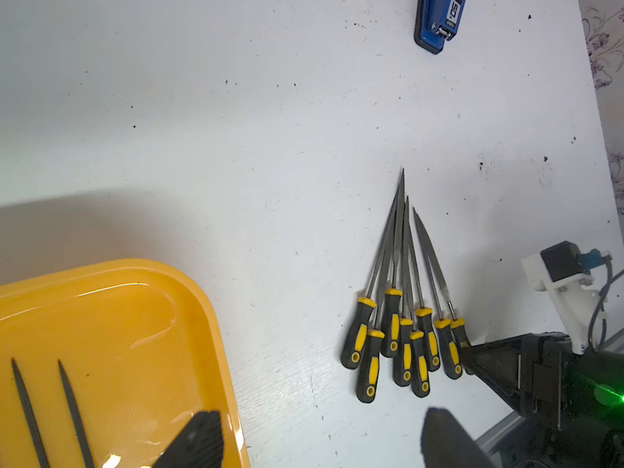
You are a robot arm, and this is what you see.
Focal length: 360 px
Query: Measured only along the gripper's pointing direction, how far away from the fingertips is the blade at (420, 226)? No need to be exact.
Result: approx. 0.28 meters
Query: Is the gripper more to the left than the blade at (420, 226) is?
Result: yes
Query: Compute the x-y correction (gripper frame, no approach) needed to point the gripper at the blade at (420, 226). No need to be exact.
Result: right: 0.10 meters, down: 0.09 meters
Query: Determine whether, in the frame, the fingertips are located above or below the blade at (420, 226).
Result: below
